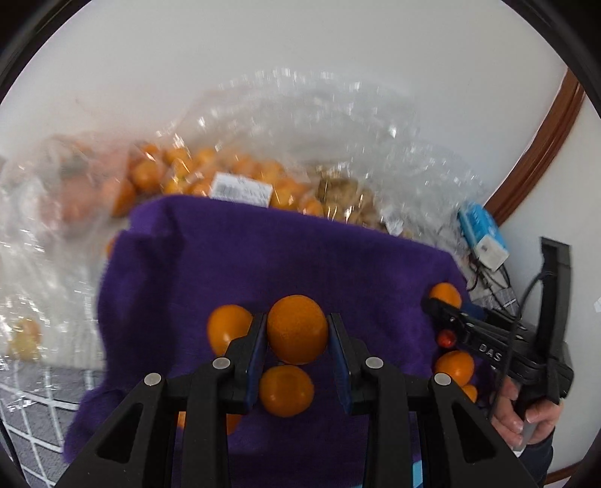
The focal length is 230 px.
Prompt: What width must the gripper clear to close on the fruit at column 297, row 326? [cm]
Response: 2.9cm

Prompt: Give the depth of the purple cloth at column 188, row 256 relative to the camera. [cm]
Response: 16.9cm

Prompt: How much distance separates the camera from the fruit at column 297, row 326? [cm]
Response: 10.1cm

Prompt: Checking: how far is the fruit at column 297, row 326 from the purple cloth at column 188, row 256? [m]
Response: 0.114m

